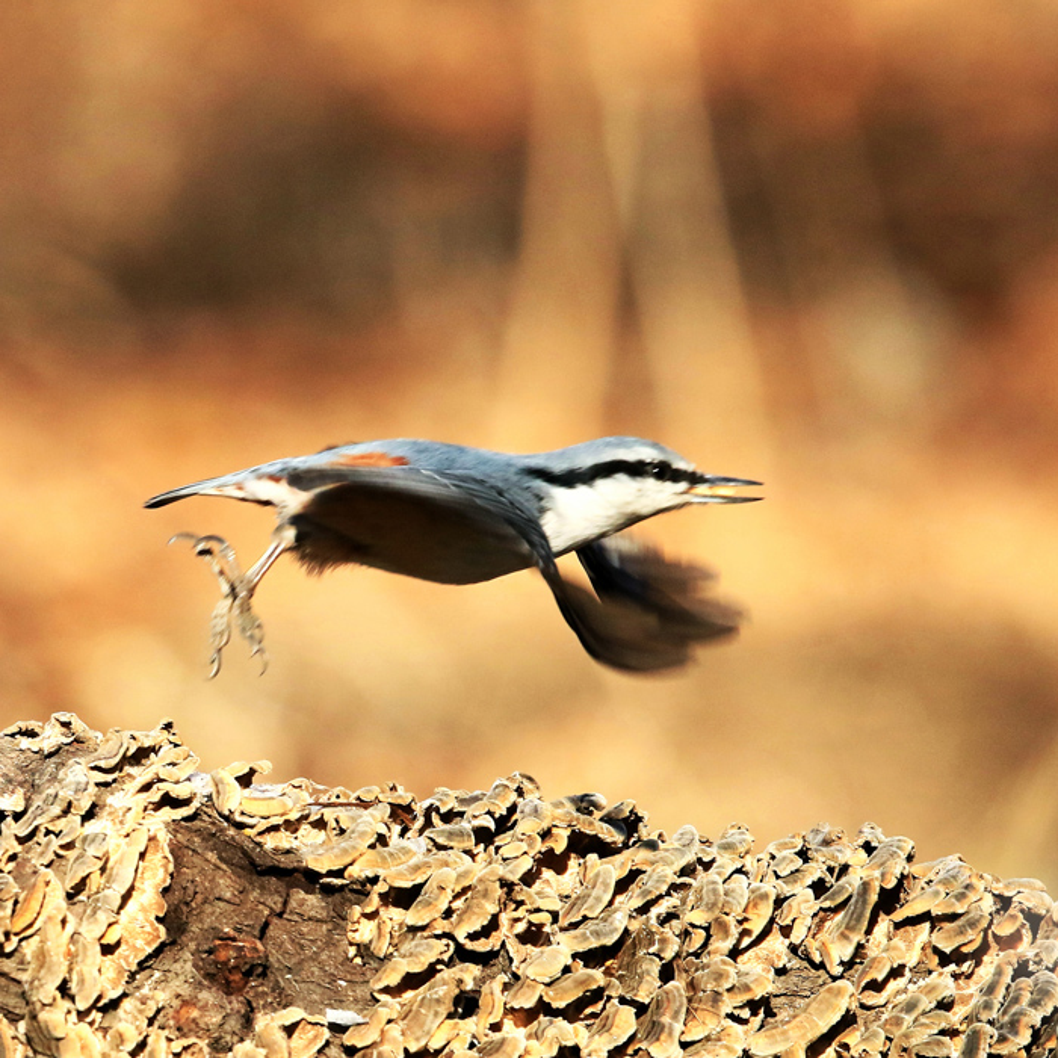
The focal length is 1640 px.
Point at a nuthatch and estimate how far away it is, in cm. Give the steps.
Position in the image: (490, 532)
Edge pixels: (145, 505), (757, 496)
Size in pixels = √((757 − 145)² + (505 − 496)²) = 612 px
Real size ≈ 13.7 cm
Distance from the camera = focal length × real size / size in pixels = 1640 × 13.7 / 612 = 36.7 cm
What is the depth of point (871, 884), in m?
0.332
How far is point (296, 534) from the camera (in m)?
0.362
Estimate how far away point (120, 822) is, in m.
0.315
